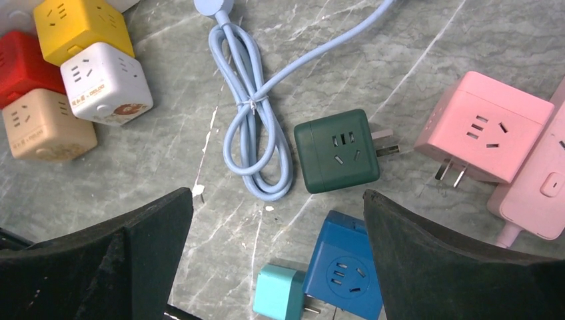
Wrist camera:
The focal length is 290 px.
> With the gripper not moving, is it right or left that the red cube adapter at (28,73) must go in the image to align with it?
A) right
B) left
A)
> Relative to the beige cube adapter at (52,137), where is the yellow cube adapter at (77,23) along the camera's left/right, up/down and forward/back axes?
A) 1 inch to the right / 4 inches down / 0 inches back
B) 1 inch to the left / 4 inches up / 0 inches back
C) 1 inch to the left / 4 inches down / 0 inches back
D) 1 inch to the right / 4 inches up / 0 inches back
D)
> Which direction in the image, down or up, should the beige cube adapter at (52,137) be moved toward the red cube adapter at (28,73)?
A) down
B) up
B)
